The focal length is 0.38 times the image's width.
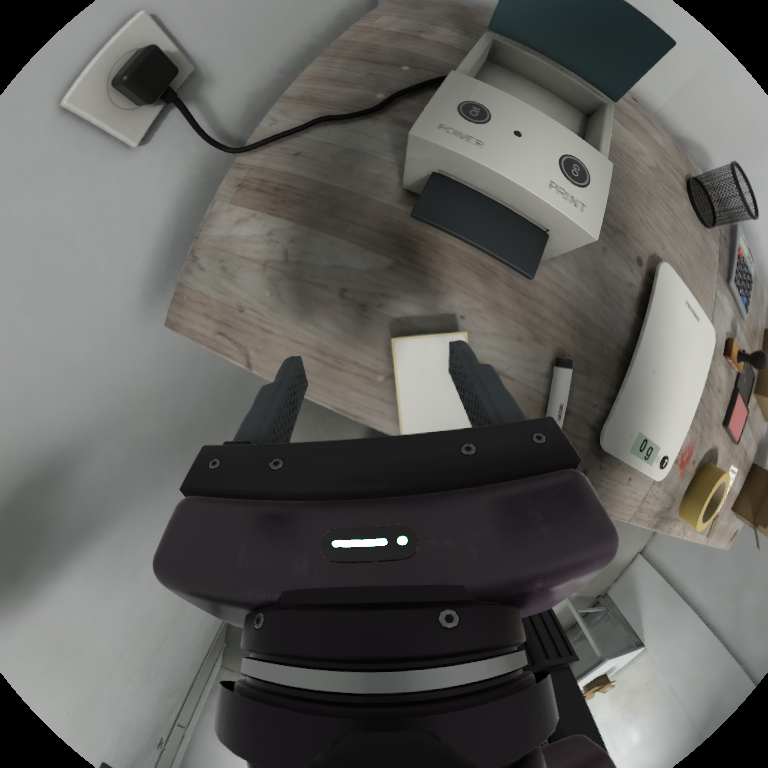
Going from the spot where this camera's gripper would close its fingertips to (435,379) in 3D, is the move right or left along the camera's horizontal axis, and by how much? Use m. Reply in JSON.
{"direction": "right", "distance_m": 0.041}

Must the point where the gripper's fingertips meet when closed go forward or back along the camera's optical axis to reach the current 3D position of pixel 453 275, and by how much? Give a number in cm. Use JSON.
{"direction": "forward", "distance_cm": 4.8}

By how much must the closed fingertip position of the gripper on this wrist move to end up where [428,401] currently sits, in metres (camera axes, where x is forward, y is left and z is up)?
(0.041, -0.036, -0.024)

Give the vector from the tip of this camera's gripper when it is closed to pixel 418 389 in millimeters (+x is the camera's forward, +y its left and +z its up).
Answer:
(40, -29, -16)

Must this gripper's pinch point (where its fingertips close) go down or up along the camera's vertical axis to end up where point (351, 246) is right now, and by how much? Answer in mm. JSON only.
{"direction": "up", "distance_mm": 95}

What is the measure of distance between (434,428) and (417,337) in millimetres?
67

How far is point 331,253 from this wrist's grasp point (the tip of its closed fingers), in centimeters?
10.7

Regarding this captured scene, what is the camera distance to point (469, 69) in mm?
113

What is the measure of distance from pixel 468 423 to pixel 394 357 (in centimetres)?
7.4

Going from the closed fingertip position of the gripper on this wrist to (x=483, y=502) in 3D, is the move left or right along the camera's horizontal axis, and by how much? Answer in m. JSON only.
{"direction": "right", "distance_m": 0.026}

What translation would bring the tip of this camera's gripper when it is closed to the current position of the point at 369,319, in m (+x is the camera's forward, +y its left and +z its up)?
(0.055, 0.007, 0.038)

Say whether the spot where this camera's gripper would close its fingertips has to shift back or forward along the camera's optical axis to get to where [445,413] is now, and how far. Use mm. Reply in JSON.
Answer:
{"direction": "forward", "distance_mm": 43}

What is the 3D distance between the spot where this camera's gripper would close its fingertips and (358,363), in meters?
0.063

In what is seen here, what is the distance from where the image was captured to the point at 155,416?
304 mm

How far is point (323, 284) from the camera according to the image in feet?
0.699

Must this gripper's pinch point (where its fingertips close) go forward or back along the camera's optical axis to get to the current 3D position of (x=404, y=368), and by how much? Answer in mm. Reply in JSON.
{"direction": "forward", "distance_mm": 37}

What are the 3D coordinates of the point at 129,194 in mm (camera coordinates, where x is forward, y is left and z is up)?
(132, 207, 154)

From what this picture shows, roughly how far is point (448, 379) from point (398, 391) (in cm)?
3.7

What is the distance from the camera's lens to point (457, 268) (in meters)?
0.210

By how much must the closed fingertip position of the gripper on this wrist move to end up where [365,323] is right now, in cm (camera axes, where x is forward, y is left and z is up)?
(5.5, 1.0, 3.5)
